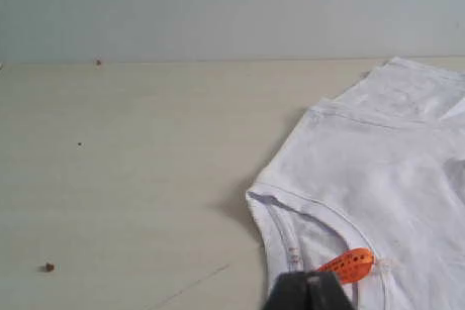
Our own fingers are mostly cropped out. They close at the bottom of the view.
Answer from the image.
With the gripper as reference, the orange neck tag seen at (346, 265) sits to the right.
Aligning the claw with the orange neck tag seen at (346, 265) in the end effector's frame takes 28 millimetres to the right and 100 millimetres down.
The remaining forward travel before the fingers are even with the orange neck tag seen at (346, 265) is 190 millimetres.
